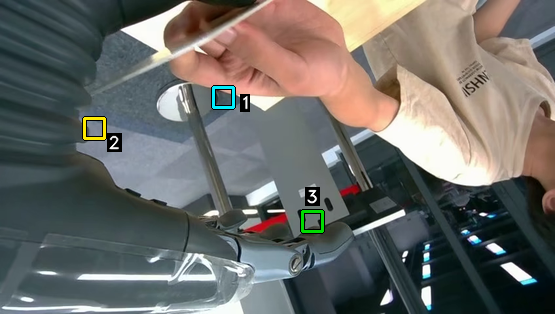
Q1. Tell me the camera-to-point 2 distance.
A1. ~1.52 metres

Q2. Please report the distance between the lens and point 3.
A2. ~0.91 metres

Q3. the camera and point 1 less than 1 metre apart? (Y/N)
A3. N

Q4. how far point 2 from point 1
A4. ~0.72 metres

